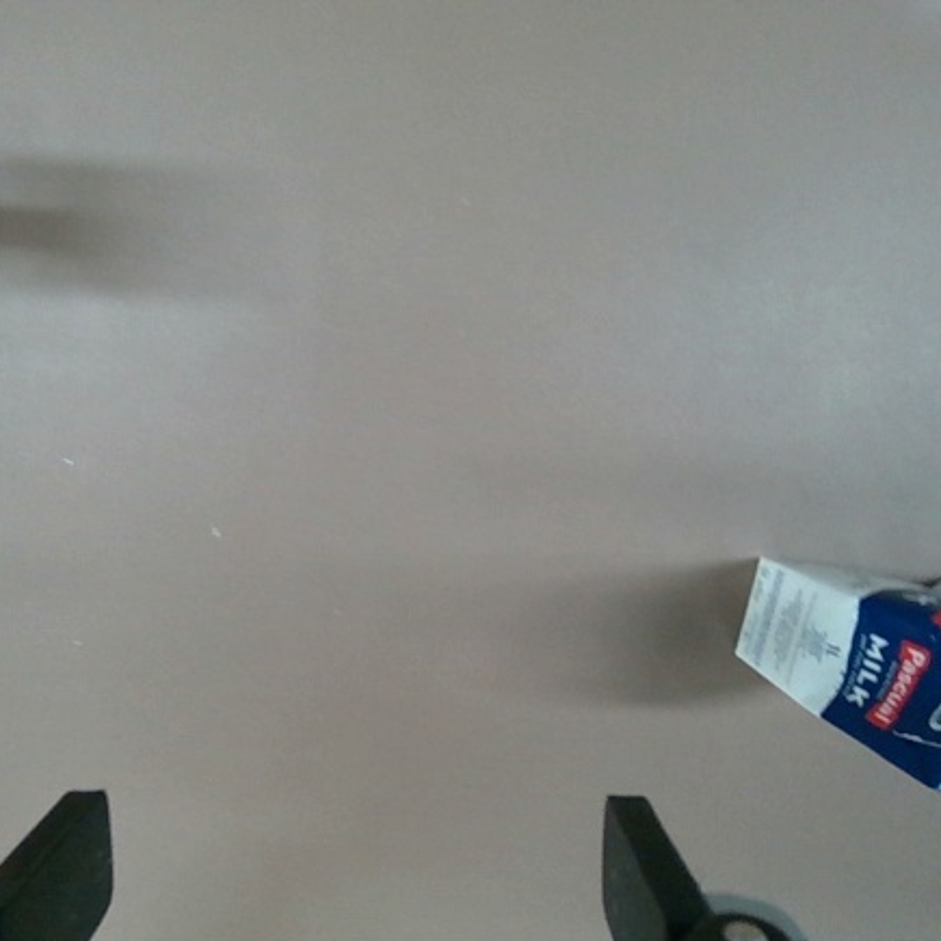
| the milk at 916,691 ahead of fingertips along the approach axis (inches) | 9.6 |
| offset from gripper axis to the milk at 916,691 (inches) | right by 10.2, down by 1.6 |
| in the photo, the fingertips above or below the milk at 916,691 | below |
